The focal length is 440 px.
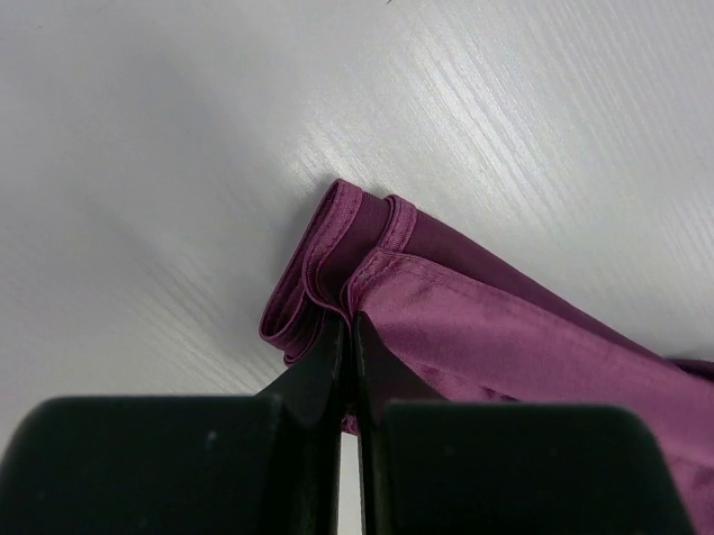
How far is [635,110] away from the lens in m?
0.164

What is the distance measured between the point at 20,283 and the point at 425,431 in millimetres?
149

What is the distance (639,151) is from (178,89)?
6.55 inches

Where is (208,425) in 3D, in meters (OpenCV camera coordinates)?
(-0.011, 0.012, 0.033)

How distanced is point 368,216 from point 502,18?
79 mm

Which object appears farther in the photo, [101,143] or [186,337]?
[186,337]

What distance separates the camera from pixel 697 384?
18.1cm

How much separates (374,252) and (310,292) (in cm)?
2.4

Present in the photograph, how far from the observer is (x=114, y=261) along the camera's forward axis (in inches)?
5.48

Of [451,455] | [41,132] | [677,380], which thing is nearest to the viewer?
[451,455]

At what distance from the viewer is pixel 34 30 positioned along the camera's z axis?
0.393 ft

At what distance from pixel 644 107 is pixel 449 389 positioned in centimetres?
12.9

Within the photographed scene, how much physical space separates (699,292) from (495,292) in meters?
0.110

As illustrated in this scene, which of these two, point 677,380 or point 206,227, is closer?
point 206,227

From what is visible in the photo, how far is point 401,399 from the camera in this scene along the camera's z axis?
8.0 centimetres

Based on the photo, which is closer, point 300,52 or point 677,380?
point 300,52

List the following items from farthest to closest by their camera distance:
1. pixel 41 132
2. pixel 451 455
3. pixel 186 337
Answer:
pixel 186 337 → pixel 41 132 → pixel 451 455

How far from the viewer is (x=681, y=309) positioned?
0.635 ft

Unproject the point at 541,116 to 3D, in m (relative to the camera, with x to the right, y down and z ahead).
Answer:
(0.066, -0.054, 0.156)

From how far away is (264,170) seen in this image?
0.142 m

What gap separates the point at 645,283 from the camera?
18.5cm

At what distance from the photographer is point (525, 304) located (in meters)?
0.160

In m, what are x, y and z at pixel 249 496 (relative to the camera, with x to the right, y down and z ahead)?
(-0.008, 0.016, 0.031)
